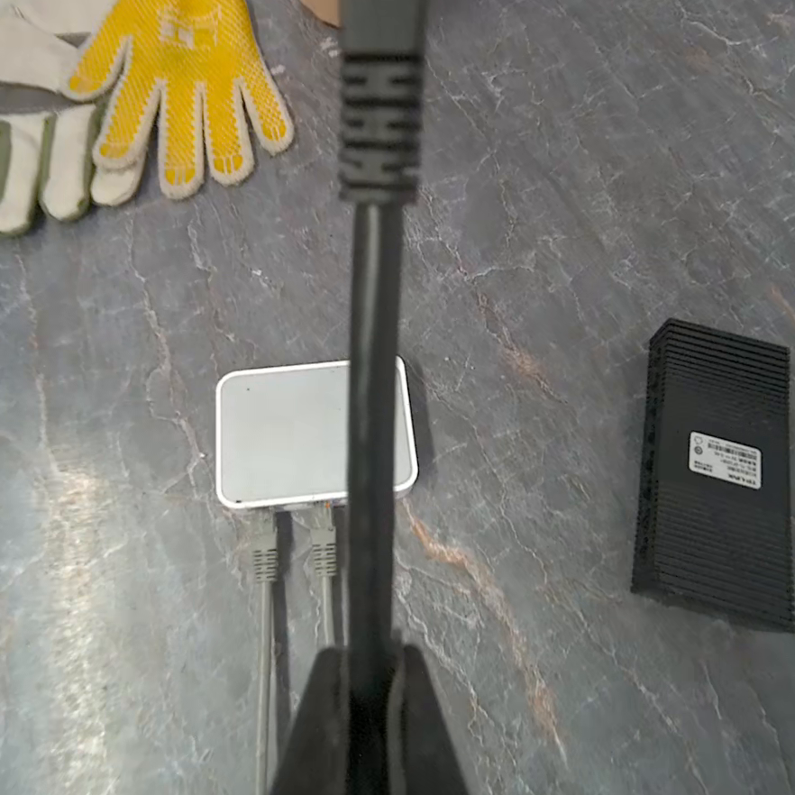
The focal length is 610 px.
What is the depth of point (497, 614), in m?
0.309
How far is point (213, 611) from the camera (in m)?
0.308
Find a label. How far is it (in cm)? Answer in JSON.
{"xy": [726, 460], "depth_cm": 31.4}
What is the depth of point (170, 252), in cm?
39.1
